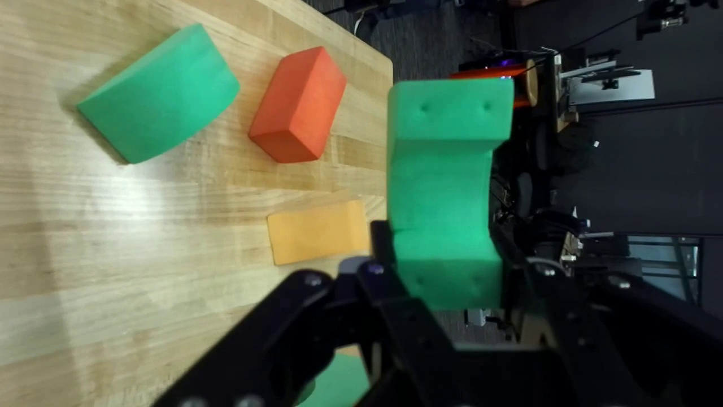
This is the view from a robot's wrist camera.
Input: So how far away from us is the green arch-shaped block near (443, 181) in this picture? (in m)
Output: Its depth is about 0.152 m.
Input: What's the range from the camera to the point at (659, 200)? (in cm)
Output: Its depth is about 414.1 cm.
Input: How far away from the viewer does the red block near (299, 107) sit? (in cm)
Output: Somewhere near 26.5 cm.
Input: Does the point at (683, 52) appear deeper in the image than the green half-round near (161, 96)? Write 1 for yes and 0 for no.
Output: 1
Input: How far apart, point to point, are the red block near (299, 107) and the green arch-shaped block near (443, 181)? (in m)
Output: About 0.143 m.
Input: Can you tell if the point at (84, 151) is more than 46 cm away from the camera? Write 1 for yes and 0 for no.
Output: 0
